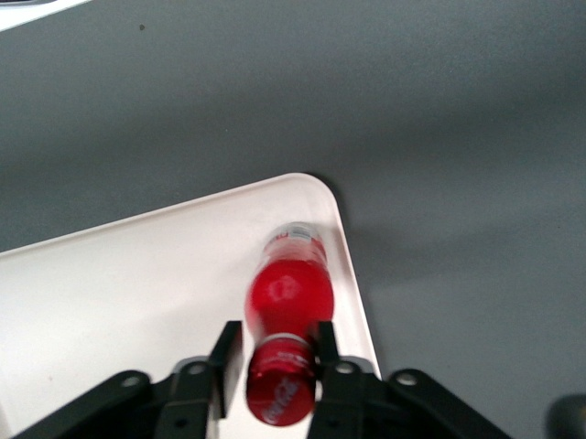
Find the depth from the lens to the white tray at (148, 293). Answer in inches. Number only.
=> 12.3
